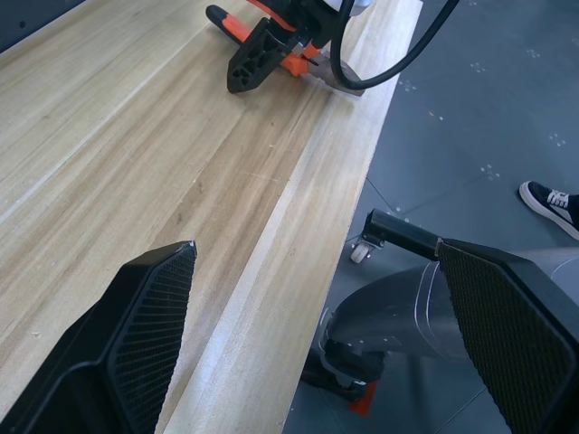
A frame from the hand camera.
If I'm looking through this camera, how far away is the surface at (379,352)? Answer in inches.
19.7
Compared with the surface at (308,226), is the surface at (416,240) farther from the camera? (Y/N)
Y
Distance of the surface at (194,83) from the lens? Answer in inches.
11.5
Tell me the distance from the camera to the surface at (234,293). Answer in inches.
8.3
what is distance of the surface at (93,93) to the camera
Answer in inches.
10.4
